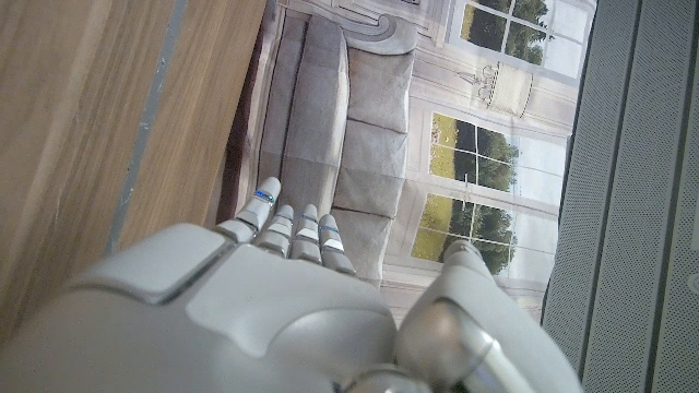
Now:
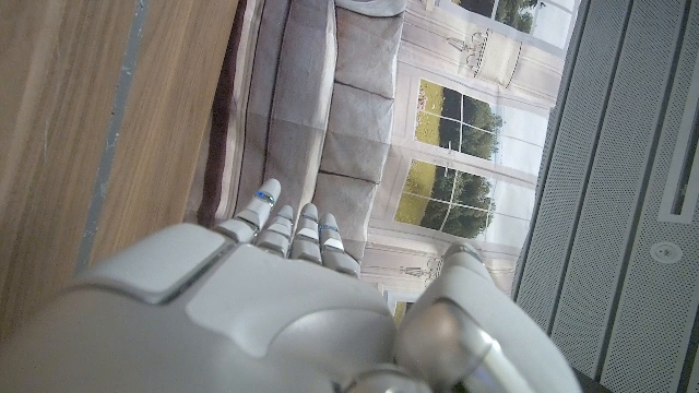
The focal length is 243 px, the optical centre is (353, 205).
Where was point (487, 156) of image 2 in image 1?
[505, 188]
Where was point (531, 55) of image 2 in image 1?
[543, 85]
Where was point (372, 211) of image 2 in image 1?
[388, 247]
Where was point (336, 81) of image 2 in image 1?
[349, 118]
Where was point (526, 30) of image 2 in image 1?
[537, 61]
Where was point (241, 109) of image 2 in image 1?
[255, 148]
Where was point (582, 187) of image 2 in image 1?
[603, 217]
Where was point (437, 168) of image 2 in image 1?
[454, 202]
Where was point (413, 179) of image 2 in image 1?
[429, 214]
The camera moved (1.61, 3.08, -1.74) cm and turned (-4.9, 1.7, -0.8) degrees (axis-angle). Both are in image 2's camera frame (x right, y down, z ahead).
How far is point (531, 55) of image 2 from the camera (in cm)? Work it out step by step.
In image 1: (543, 85)
Lens distortion: small, but non-square pixels can throw off triangulation
Depth by eye: about 67.1 cm
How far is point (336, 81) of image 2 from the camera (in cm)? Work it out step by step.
In image 1: (349, 118)
Lens distortion: small, but non-square pixels can throw off triangulation
Depth by eye: about 54.0 cm
